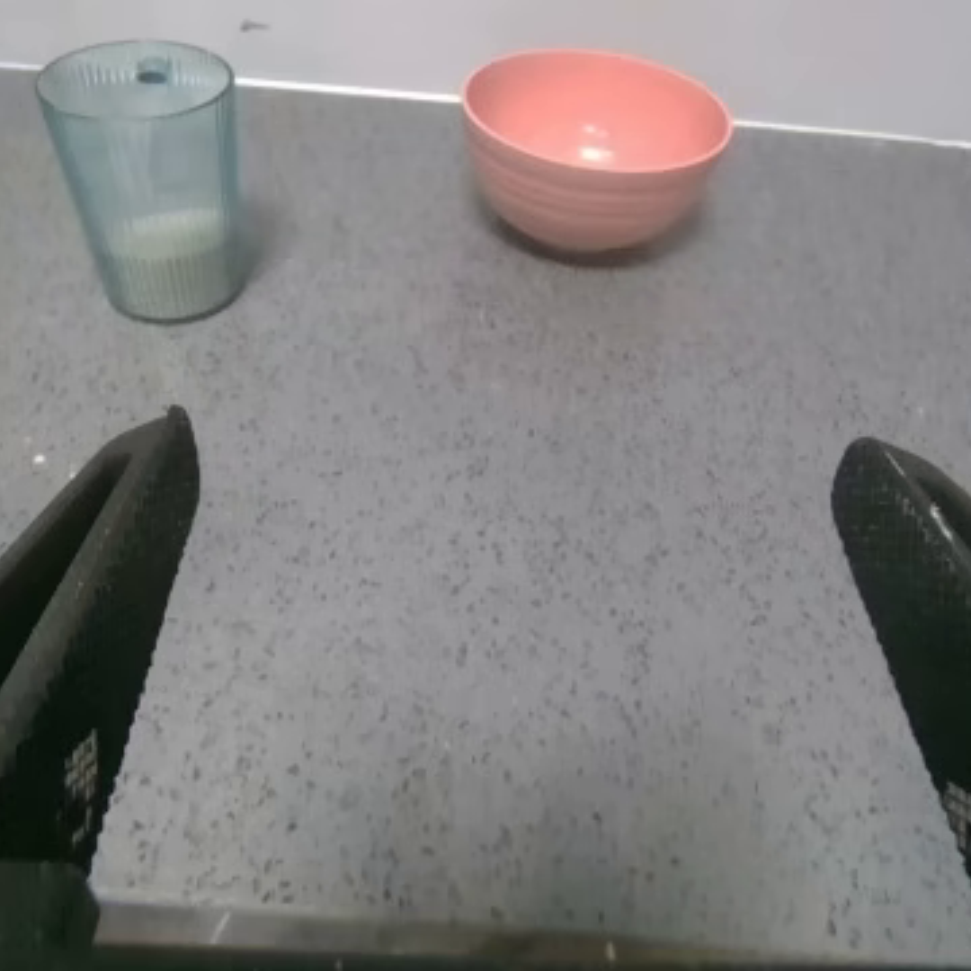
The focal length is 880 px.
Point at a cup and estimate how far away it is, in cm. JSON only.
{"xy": [141, 179], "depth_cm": 37.5}
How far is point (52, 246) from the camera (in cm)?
47.9
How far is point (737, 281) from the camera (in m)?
0.491
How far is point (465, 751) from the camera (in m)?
0.290
